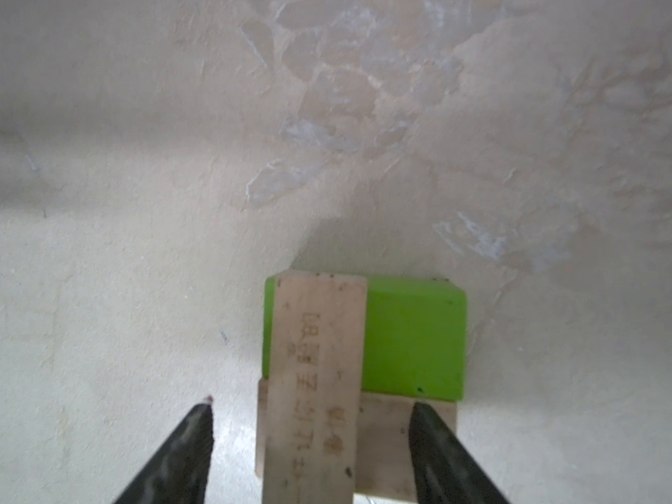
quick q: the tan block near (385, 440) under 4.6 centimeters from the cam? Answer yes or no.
No.
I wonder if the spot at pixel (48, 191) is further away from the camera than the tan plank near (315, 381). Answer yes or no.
Yes.
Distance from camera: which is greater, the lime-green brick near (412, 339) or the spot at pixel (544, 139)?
The spot at pixel (544, 139).
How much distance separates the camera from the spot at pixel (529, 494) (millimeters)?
132 millimeters.
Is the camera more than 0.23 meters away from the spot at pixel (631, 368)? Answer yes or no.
No.
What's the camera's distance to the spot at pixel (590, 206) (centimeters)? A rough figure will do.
13 centimeters.
